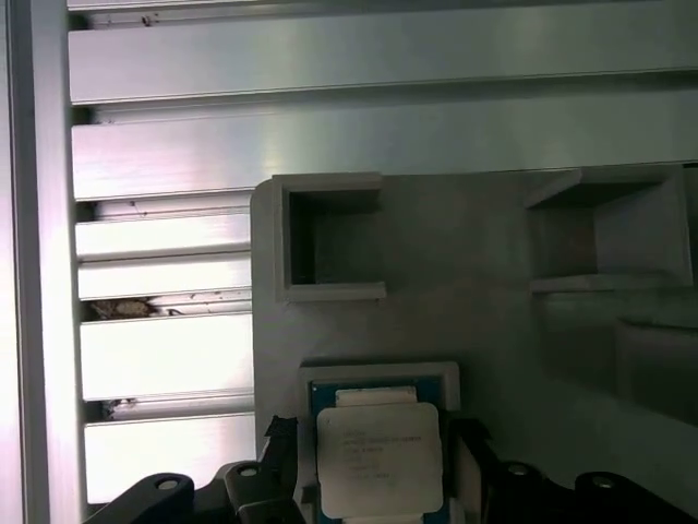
Seen from the camera, the point at (249, 177) lies at a depth of 17.3 cm.
The z-distance from the camera to the point at (190, 157) is 17.3 cm.
In camera coordinates, the point at (161, 164) has a depth of 17.3 cm.
In this image, the depth of the point at (16, 340) is roughly 16.9 cm.
